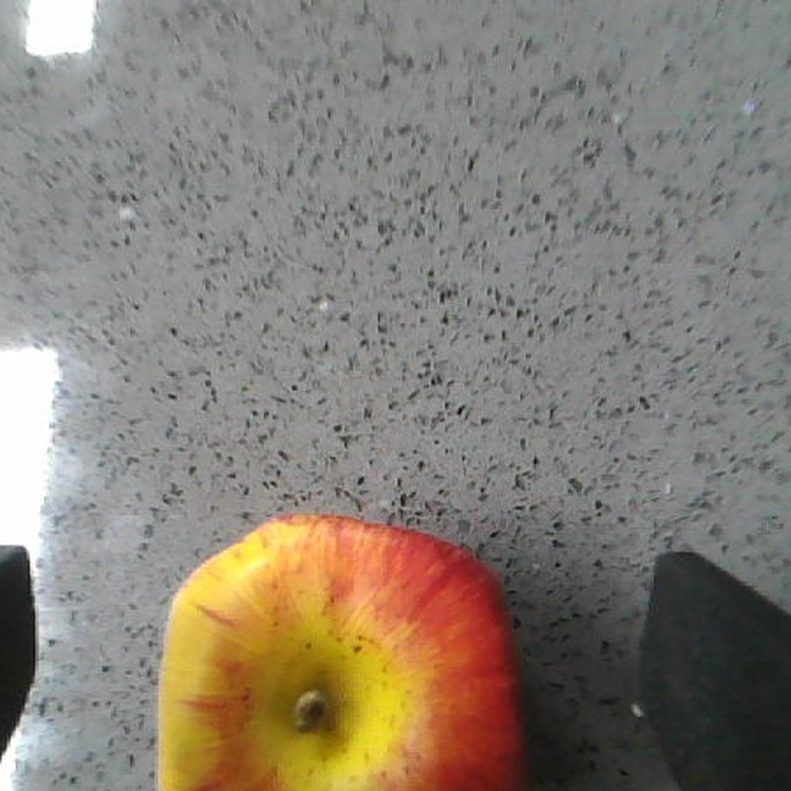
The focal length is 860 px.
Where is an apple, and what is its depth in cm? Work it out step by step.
Position in the image: (340, 695)
Opposite edges: (160, 678), (517, 678)
Span in the image = 517 - 160 = 357 px
Real span ≈ 5.9 cm
Depth = focal length × real span / span in the image = 860 × 5.9 / 357 = 14.2 cm
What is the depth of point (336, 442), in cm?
21.8
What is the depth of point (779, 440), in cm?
20.6
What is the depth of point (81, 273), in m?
0.239
